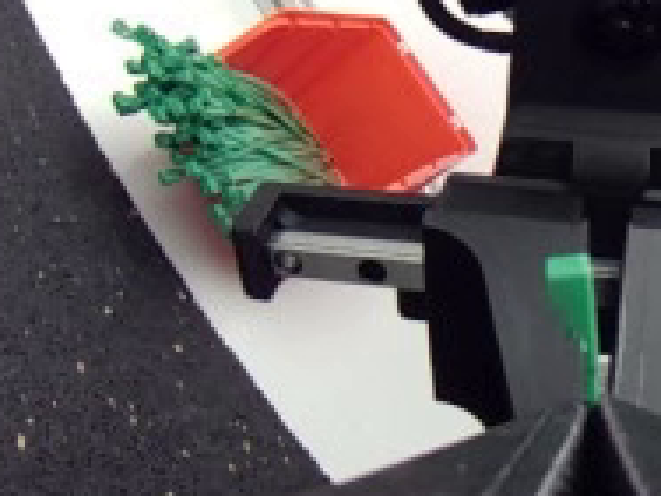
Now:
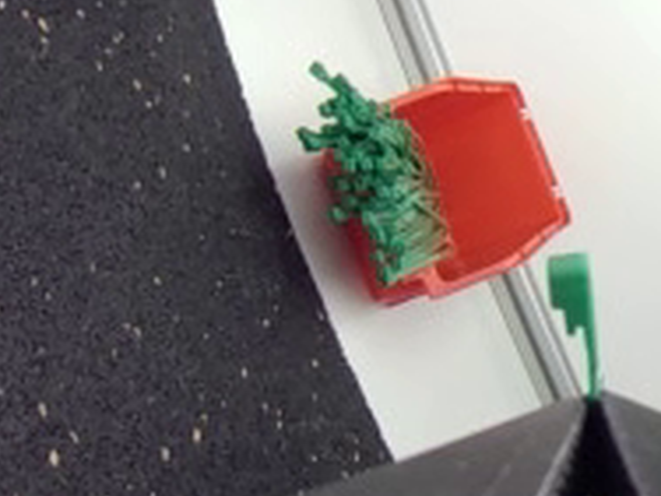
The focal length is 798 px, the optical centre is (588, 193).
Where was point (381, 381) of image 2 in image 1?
[267, 360]
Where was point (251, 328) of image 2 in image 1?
[87, 318]
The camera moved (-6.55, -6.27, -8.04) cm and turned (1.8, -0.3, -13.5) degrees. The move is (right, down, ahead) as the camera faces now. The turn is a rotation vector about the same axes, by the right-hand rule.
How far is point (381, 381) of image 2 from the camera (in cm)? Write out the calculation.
Same point in image 1: (267, 360)
Lens distortion: too large to triangulate
Depth: about 55.8 cm
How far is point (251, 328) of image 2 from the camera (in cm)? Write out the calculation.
Same point in image 1: (87, 318)
Lens distortion: too large to triangulate
Depth: about 41.4 cm
